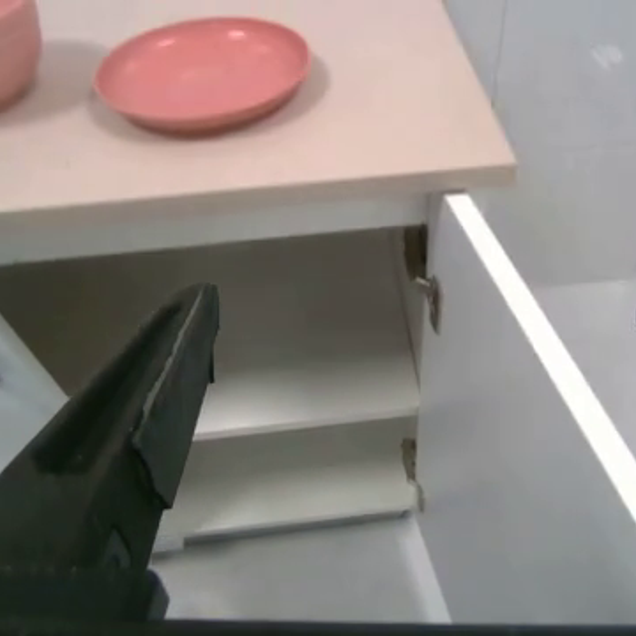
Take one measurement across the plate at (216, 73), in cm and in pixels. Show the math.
True size ≈ 16.4 cm
Edges: (102, 98), (310, 54)
Size in pixels = sqrt((310 - 102)^2 + (98 - 54)^2) = 213 px
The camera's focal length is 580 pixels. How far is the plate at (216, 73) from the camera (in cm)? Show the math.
Distance from the camera = focal length * true size / size in pixels = 580 * 16.4 / 213 = 44.7 cm
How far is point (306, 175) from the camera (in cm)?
40.2
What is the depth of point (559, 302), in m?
1.347
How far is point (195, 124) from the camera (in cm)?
41.9
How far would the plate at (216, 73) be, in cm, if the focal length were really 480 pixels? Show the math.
Distance from the camera = focal length * true size / size in pixels = 480 * 16.4 / 213 = 37.0 cm
